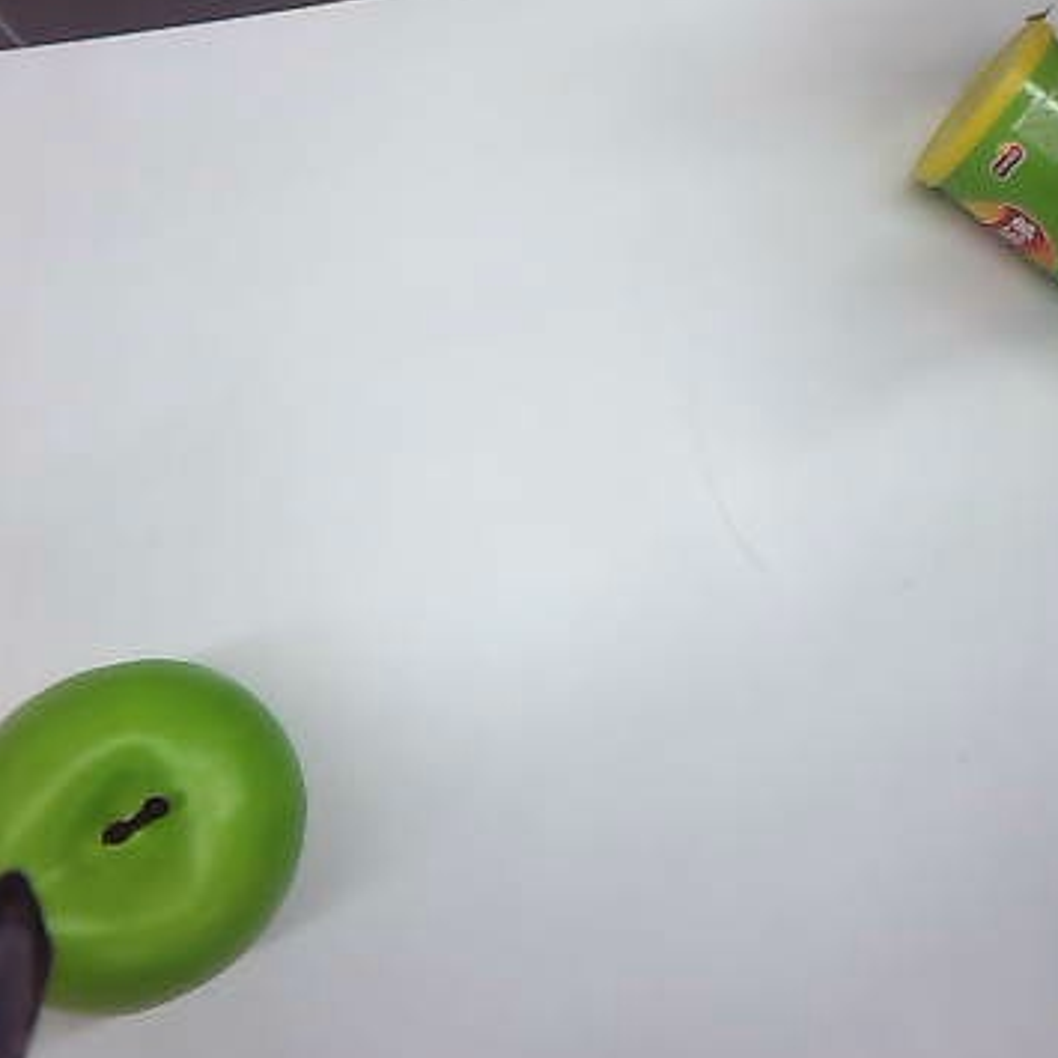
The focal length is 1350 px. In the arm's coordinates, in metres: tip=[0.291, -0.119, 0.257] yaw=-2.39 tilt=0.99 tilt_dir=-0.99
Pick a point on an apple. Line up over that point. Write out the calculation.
Apple: pixel (138, 791)
Where the gripper would land: (340, 1020)
Offset right in the image ≈ -0.055 m
Offset up in the image ≈ 0.044 m
Image right, in the arm's axes = (cos(yaw), sin(yaw)) = (cos(-2.39), sin(-2.39)) = (-0.731, -0.683)
Image up, in the arm's axes = (-sin(yaw), cos(yaw)) = (0.683, -0.731)
Move = offset right × image right + offset up × image up = -0.055 × (-0.731, -0.683) + 0.044 × (0.683, -0.731) = (0.070, 0.005) m
Target = tip + move = (0.291, -0.119) + (0.070, 0.005) = (0.361, -0.114) m
Distance to move = √(0.070² + 0.005²) = 0.070 m
Lined up already (within 0.02 m)? 0.070 ≥ 0.02, so no
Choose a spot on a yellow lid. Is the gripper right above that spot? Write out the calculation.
Yellow lid: pixel (999, 81)
Where the gripper would land: (340, 1020)
Offset right in the image ≈ 0.180 m
Offset up in the image ≈ 0.299 m
Image right, in the arm's axes = (cos(yaw), sin(yaw)) = (cos(-2.39), sin(-2.39)) = (-0.731, -0.683)
Image up, in the arm's axes = (-sin(yaw), cos(yaw)) = (0.683, -0.731)
Move = offset right × image right + offset up × image up = 0.180 × (-0.731, -0.683) + 0.299 × (0.683, -0.731) = (0.073, -0.342) m
Target = tip + move = (0.291, -0.119) + (0.073, -0.342) = (0.364, -0.461) m
Distance to move = √(0.073² + (-0.342)²) = 0.350 m
Lined up (within 0.02 m)? 0.350 ≥ 0.02, so no
